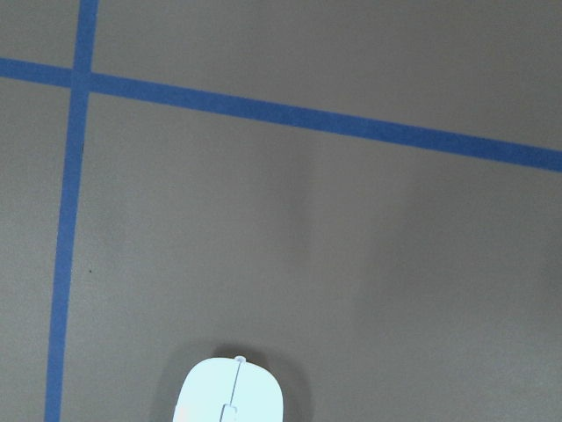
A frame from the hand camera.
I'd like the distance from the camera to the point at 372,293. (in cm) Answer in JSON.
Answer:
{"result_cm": 21.8}
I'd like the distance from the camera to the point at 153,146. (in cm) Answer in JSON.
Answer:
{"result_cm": 21.8}
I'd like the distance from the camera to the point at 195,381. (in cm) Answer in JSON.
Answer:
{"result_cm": 21.8}
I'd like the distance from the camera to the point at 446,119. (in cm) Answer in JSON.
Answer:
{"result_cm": 20.2}
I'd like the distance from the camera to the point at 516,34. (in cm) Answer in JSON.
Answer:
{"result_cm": 19.4}
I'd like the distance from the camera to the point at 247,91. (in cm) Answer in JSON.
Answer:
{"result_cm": 21.0}
